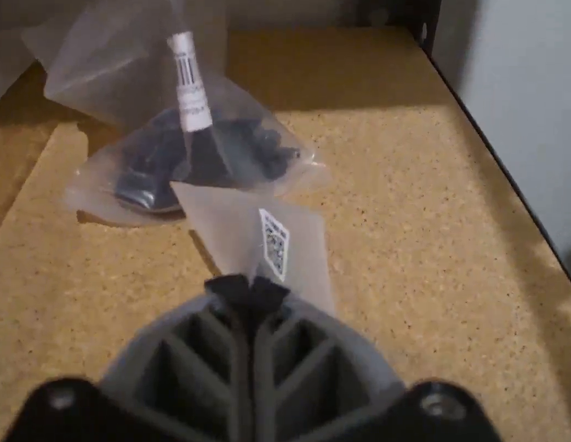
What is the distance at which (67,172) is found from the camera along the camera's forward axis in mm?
216

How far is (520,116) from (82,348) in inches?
14.48

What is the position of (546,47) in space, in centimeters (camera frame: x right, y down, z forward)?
(18.8, -12.0, 36.4)

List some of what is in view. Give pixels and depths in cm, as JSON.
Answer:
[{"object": "white code label", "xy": [273, 247], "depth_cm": 14.6}, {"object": "shelf board", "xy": [389, 255], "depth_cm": 18.9}]

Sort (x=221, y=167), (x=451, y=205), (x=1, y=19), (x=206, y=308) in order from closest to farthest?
(x=206, y=308), (x=221, y=167), (x=451, y=205), (x=1, y=19)

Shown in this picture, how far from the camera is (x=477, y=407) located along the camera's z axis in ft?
0.272

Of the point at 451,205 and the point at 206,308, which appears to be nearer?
the point at 206,308

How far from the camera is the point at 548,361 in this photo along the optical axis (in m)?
0.161

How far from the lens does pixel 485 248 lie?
193 mm

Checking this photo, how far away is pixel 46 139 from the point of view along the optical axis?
23.2 cm

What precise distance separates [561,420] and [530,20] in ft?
0.948

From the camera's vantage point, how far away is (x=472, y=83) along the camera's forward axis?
38.0 cm

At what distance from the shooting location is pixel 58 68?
0.163 m

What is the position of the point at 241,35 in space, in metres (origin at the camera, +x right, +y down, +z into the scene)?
(-0.025, -0.109, 0.304)

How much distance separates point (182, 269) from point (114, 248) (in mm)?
28

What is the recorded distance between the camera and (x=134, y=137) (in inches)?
7.51

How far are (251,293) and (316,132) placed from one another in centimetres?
13.2

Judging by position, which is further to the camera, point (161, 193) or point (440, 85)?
point (440, 85)
